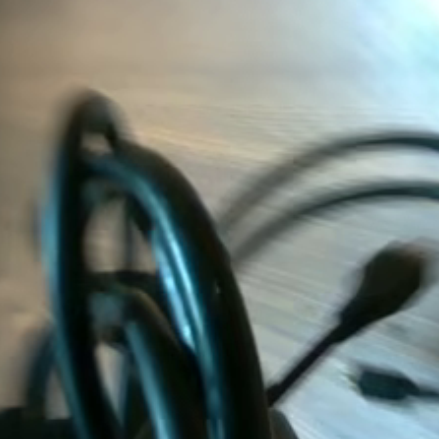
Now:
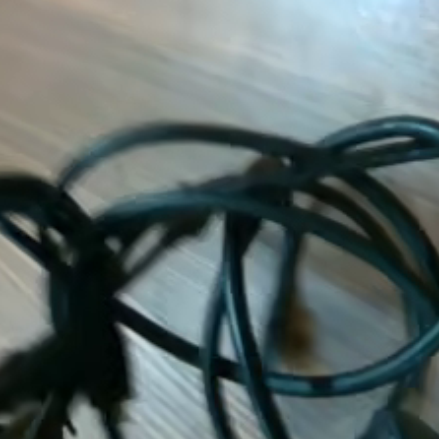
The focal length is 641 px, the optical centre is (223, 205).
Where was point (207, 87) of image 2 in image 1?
[385, 218]
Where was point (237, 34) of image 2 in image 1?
[407, 161]
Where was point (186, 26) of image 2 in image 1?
[351, 161]
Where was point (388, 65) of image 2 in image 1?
out of view
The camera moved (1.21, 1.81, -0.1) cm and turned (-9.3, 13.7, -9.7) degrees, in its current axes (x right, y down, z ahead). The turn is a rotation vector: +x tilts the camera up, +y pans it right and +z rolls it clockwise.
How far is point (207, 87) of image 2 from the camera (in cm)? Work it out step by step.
Same point in image 1: (385, 218)
Lens distortion: small
With the camera's turn undone = (385, 218) rotated by (9.3, -13.7, 9.7) degrees = (234, 128)
Shift in y = 128 - 87 = 41 px
Pixels from centre = 128 - 205 = -77 px
Depth = (focal length · move down - pixels from centre · move ahead) / shift = (641 · 1.81 - (-77) · (-0.1)) / 41 = (1160.21 - 7.7) / 41 = 1152.51 / 41 = 28.1 cm
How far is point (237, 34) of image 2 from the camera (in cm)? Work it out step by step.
Same point in image 1: (407, 161)
Lens distortion: small
With the camera's turn undone = (407, 161) rotated by (9.3, -13.7, 9.7) degrees = (265, 77)
Shift in y = 77 - 34 = 43 px
Pixels from centre = 77 - 205 = -128 px
Depth = (focal length · move down - pixels from centre · move ahead) / shift = (641 · 1.81 - (-128) · (-0.1)) / 43 = (1160.21 - 12.8) / 43 = 1147.41 / 43 = 26.7 cm
